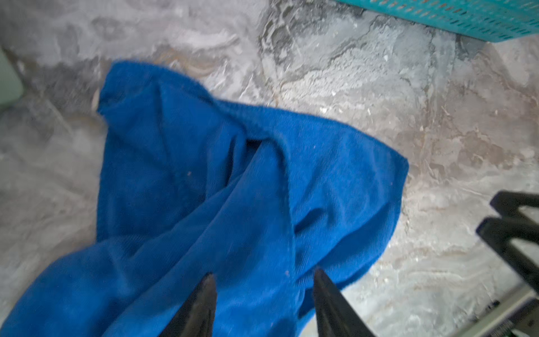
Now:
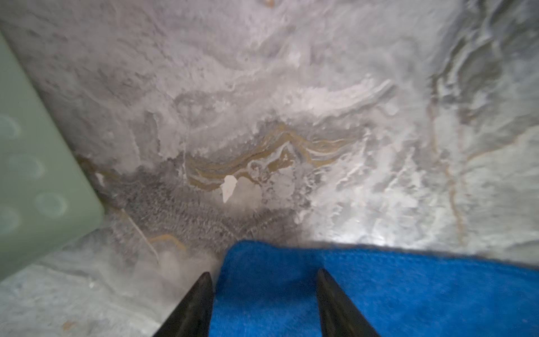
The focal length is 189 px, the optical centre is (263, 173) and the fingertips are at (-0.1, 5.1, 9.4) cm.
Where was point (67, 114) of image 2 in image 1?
out of view
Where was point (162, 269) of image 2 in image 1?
[75, 143]
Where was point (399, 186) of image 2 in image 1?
[247, 95]
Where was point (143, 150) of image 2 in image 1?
[64, 50]
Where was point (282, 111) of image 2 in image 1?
[172, 41]
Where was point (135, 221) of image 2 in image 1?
[53, 103]
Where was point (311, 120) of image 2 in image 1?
[191, 49]
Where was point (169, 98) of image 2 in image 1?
[88, 18]
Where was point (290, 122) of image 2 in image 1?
[177, 48]
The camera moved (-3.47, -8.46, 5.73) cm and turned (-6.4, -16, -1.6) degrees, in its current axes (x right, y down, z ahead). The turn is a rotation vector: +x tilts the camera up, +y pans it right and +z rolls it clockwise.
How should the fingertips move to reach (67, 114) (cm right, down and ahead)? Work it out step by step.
In image 1: out of view, so can't triangulate
Depth ≈ 8.7 cm
Right of the camera = (x − centre x) × depth ÷ focal length = (67 − 263) × 8.7 ÷ 189 = -9.0 cm
Down from the camera = (y − centre y) × depth ÷ focal length = (114 − 173) × 8.7 ÷ 189 = -2.7 cm
Offset = (right, down, depth) − fingertips = (-9.0, -2.7, 8.7) − (-0.1, 5.1, 9.4) = (-8.9, -7.8, -0.7) cm
Would the fingertips close on that exact spot? no
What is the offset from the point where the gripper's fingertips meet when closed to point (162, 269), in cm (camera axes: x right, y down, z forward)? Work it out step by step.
In image 1: (75, 143)
Lens distortion: small
With the camera's turn undone = (75, 143) rotated by (6.4, 16, 1.6) degrees = (157, 125)
Disparity in y = 125 − 269 = -144 px
Pixels from centre = 125 − 173 = -48 px
Depth = (focal length × move down − pixels from centre × move ahead) ÷ disparity = (189 × (-8.46) − (-48) × 5.73) ÷ (-144) = (-1598.94 − (-275.04)) ÷ (-144) = -1323.9 ÷ (-144) = 9.2 cm
Right of the camera ≈ -4.9 cm
Down from the camera ≈ 4.3 cm
Offset = (right, down, depth) − fingertips = (-4.9, 4.3, 9.2) − (-0.1, 5.1, 9.4) = (-4.8, -0.8, -0.2) cm
Would the fingertips close on that exact spot? maybe
